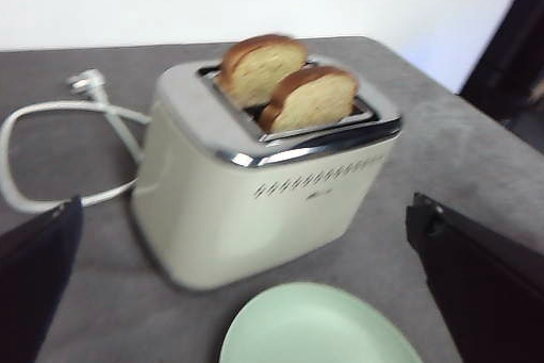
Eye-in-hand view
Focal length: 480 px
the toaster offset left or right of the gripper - right: 0.1 in
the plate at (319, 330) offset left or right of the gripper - right: 2.8 in
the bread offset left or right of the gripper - right: 2.4 in
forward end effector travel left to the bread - 11.8 in
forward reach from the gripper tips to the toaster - 9.4 in
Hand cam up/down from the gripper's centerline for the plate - down
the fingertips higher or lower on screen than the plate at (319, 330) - higher
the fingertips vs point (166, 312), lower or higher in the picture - higher
